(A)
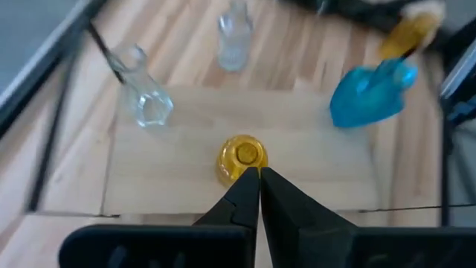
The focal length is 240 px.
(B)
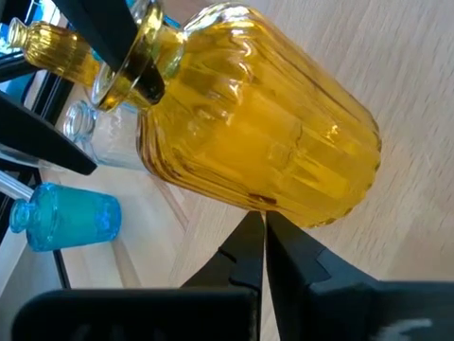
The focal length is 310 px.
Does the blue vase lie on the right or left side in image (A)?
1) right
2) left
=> 1
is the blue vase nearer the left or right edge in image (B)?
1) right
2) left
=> 2
